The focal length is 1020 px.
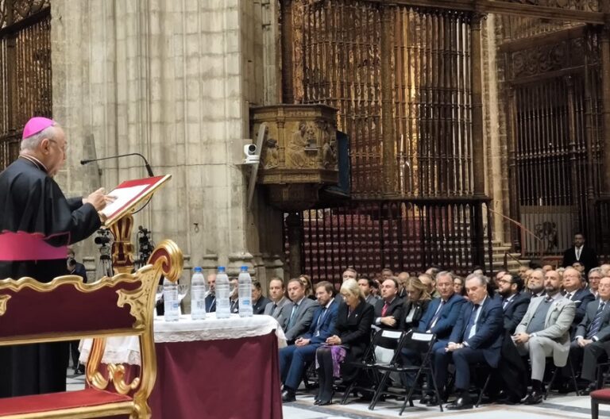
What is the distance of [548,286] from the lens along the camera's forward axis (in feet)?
35.2

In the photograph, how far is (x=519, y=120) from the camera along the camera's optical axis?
22.7 meters

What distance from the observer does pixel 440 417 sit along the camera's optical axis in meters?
9.14

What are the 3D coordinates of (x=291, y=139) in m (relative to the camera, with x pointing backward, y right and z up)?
(-14.42, -0.18, 0.99)

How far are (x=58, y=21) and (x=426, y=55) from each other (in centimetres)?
611

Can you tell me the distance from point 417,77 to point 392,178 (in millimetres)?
1836

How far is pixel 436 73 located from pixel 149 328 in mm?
13111

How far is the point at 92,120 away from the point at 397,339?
734 cm

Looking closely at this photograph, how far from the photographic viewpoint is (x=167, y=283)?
681 cm

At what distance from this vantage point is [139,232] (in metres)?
14.6

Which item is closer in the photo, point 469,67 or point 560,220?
point 469,67

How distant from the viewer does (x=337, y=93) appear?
54.0 feet

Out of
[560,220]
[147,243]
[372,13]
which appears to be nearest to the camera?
[147,243]

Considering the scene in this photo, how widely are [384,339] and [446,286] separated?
0.86 m

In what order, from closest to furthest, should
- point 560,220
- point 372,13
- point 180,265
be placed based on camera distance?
point 180,265
point 372,13
point 560,220

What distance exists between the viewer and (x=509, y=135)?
22.6 m

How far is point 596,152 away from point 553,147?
1530 mm

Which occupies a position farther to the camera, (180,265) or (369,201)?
(369,201)

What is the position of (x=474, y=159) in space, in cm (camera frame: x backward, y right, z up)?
(-1781, 295, 86)

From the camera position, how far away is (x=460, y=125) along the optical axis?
58.5 ft

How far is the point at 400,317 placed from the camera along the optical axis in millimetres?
10938

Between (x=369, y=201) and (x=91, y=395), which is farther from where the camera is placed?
(x=369, y=201)

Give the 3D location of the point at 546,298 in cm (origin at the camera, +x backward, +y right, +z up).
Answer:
(-1076, 254, -94)
